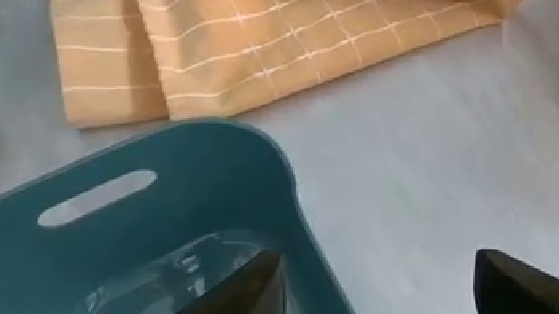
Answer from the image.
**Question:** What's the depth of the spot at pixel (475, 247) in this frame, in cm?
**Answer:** 33.2cm

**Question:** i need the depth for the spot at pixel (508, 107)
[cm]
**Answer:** 37.3cm

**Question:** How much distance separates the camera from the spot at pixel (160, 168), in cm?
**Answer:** 27.3cm

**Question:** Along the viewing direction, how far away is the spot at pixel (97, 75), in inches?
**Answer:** 15.3in

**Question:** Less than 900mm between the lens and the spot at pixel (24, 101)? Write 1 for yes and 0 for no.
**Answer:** 1

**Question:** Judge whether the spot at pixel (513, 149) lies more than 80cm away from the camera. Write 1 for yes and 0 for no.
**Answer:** 0

